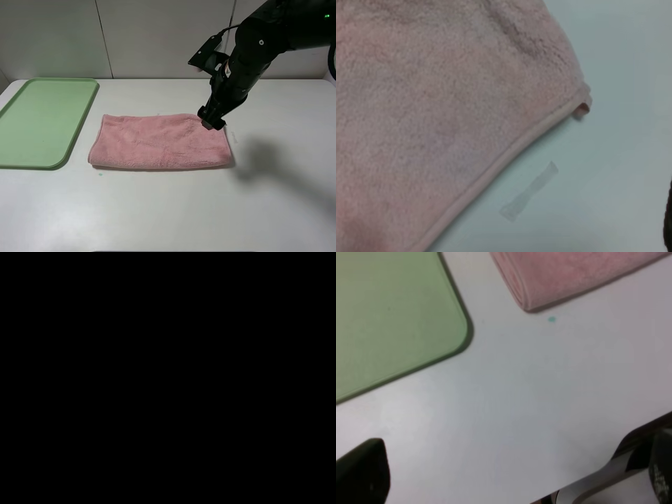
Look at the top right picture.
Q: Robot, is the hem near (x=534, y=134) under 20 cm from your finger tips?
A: Yes
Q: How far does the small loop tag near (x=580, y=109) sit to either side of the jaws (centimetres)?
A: Estimate: 6 cm right.
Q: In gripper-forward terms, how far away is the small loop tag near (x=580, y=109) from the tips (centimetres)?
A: I'd say 13 cm.
